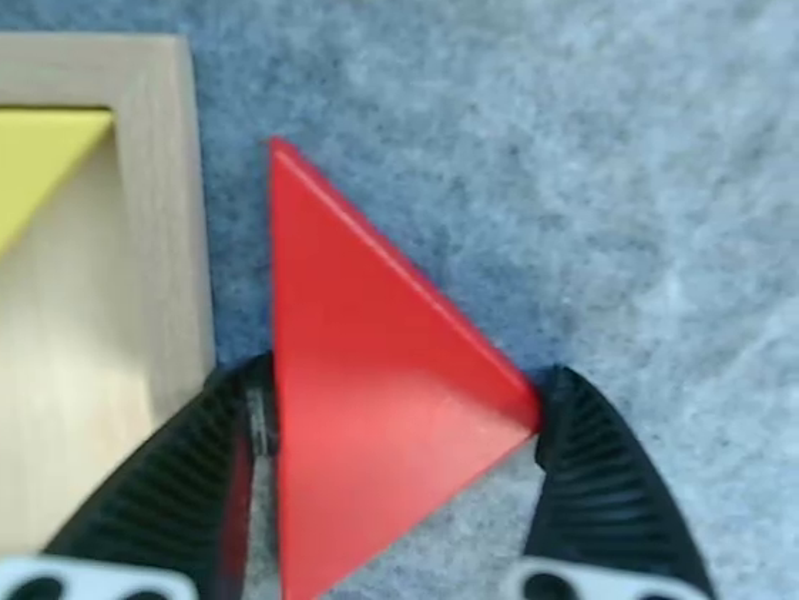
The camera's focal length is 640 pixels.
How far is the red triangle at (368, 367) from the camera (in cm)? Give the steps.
Actual span ≈ 3.9 cm
Edges: (277, 370), (510, 364)
Apparent span = sqrt((510 - 277)^2 + (370 - 364)^2) = 233 px
Distance from the camera = focal length * actual span / apparent span = 640 * 3.9 / 233 = 10.7 cm
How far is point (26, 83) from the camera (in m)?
0.09
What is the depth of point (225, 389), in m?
0.11
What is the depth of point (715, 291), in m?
0.11
